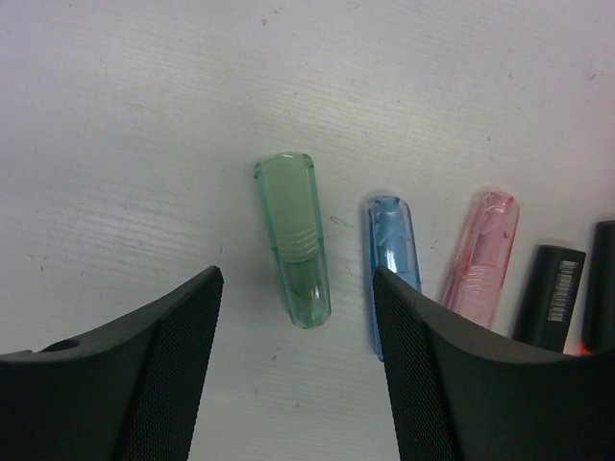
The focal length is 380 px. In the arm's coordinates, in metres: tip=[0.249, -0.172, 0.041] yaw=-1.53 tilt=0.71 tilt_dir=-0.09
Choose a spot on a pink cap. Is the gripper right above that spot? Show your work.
Pink cap: pixel (483, 254)
Spot straight below the gripper: (289, 279)
Gap right in the image ≈ 0.096 m
Gap up in the image ≈ 0.009 m
Image right, in the arm's axes = (cos(yaw), sin(yaw)) = (cos(-1.53), sin(-1.53)) = (0.041, -0.999)
Image up, in the arm's axes = (-sin(yaw), cos(yaw)) = (0.999, 0.041)
Move = gap right × image right + gap up × image up = 0.096 × (0.041, -0.999) + 0.009 × (0.999, 0.041) = (0.013, -0.096) m
Target = tip + move = (0.249, -0.172) + (0.013, -0.096) = (0.262, -0.268) m
Distance to move = √(0.013² + (-0.096)²) = 0.097 m
Lined up (within 0.02 m)? 0.097 ≥ 0.02, so no
